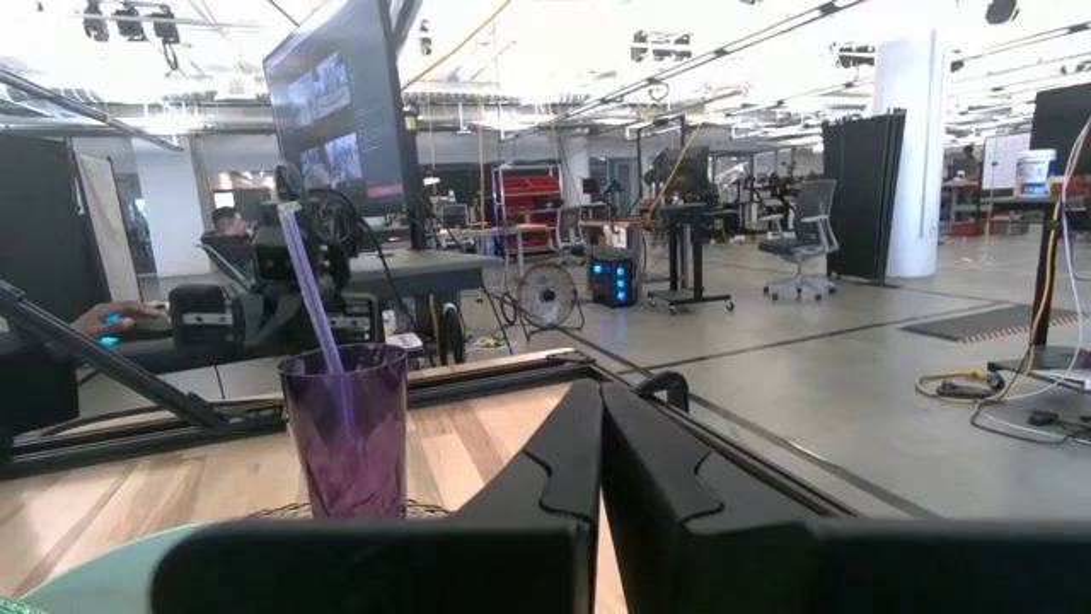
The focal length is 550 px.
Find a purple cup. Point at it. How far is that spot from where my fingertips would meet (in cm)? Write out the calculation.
Where the fingertips would meet: pixel (601, 403), depth ≈ 10.9 cm
Purple cup: pixel (346, 408), depth ≈ 36.7 cm
Forward = object depth - fingertip depth = 36.7 - 10.9 = 25.8 cm
Right of the fingertips ≈ -14.5 cm
Down from the fingertips ≈ 4.8 cm
Total distance = √(forward² + right² + down²) = √(25.8² + (-14.5)² + 4.8²) = 30.0 cm
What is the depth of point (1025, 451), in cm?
216.3
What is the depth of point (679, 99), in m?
6.019
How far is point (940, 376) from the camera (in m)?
2.965
